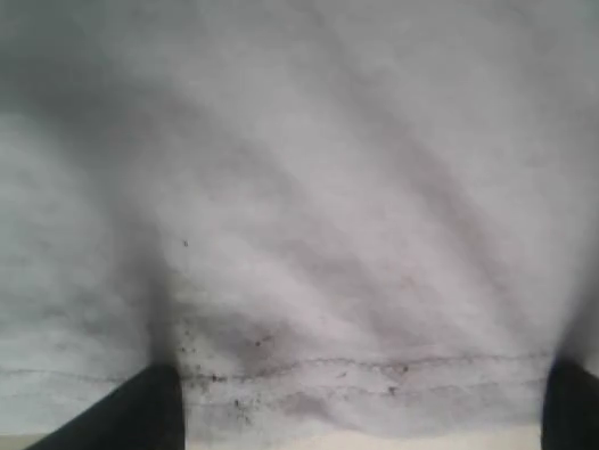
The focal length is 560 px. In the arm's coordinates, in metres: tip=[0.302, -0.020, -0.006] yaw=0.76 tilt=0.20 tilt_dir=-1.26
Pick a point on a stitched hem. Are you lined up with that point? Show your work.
Stitched hem: pixel (364, 365)
Where the gripper would land: (360, 386)
Error right in the picture ≈ 0.001 m
Error up in the picture ≈ 0.005 m
Picture right, in the arm's axes = (cos(yaw), sin(yaw)) = (cos(0.76), sin(0.76)) = (0.725, 0.689)
Picture up, in the arm's axes = (-sin(yaw), cos(yaw)) = (-0.689, 0.725)
Move = error right × picture right + error up × picture up = 0.001 × (0.725, 0.689) + 0.005 × (-0.689, 0.725) = (-0.003, 0.004) m
New position = tip + move = (0.302, -0.020) + (-0.003, 0.004) = (0.299, -0.016) m
Distance to move = √((-0.003)² + 0.004²) = 0.005 m
Lined up (within 0.02 m)? 0.005 < 0.02, so yes
